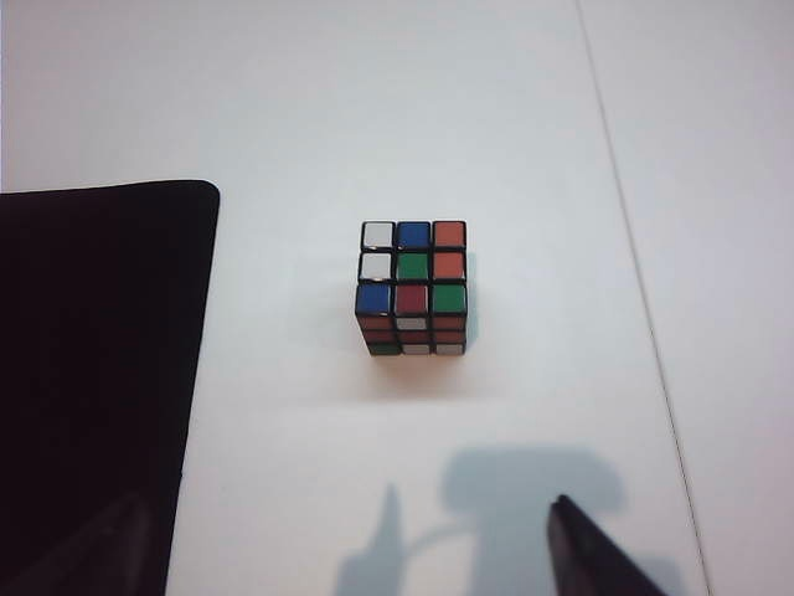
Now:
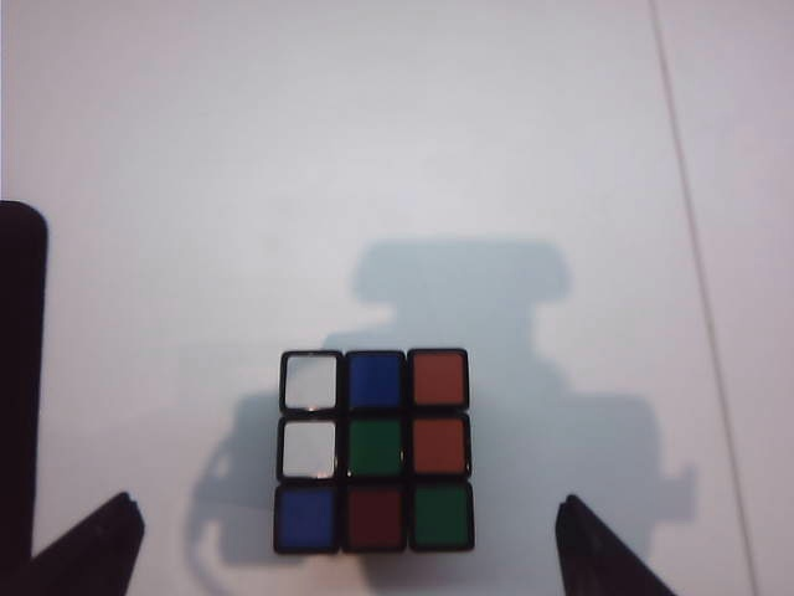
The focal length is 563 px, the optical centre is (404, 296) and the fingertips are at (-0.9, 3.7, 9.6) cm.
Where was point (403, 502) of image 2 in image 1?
[428, 292]
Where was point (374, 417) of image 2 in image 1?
[412, 252]
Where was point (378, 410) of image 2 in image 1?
[414, 248]
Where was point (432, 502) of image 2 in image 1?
[444, 292]
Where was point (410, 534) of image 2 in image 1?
[432, 307]
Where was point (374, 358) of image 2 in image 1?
[413, 224]
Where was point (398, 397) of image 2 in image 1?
[426, 243]
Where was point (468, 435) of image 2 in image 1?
[465, 261]
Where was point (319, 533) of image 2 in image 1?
[381, 305]
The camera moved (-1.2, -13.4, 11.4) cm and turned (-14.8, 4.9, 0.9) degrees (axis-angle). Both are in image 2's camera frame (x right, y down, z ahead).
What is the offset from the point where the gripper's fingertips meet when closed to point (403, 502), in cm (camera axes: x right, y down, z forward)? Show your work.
Match in image 1: (428, 292)
Lens distortion: small
Without the rotation = (428, 292) rotated by (14.8, -4.9, -0.9) degrees = (378, 143)
Shift in y = 143 - 502 = -359 px
Pixels from centre = 143 - 296 = -153 px
Depth = (focal length * move down - pixels from centre * move ahead) / shift = (563 * (-13.4) - (-153) * 11.4) / (-359) = (-7544.2 - (-1744.2)) / (-359) = -5800 / (-359) = 16.2 cm
Right of the camera = (x - centre x) * depth / focal length = (403 - 404) * 16.2 / 563 = 0.0 cm
Down from the camera = (y - centre y) * depth / focal length = (502 - 296) * 16.2 / 563 = 5.9 cm
From the fingertips = (right, down, depth) - fingertips = (0.0, 5.9, 16.2) - (-0.9, 3.7, 9.6) = (0.9, 2.2, 6.6) cm
Would the fingertips close on that exact spot? no
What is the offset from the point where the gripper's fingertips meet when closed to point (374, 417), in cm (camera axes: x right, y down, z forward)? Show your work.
Match in image 1: (412, 252)
Lens distortion: small
Without the rotation = (412, 252) rotated by (14.8, -4.9, -0.9) degrees = (361, 99)
Shift in y = 99 - 417 = -318 px
Pixels from centre = 99 - 296 = -197 px
Depth = (focal length * move down - pixels from centre * move ahead) / shift = (563 * (-13.4) - (-197) * 11.4) / (-318) = (-7544.2 - (-2245.8)) / (-318) = -5298.4 / (-318) = 16.7 cm
Right of the camera = (x - centre x) * depth / focal length = (374 - 404) * 16.7 / 563 = -0.9 cm
Down from the camera = (y - centre y) * depth / focal length = (417 - 296) * 16.7 / 563 = 3.6 cm
From the fingertips = (right, down, depth) - fingertips = (-0.9, 3.6, 16.7) - (-0.9, 3.7, 9.6) = (0.0, -0.1, 7.1) cm
Would the fingertips close on that exact spot? no
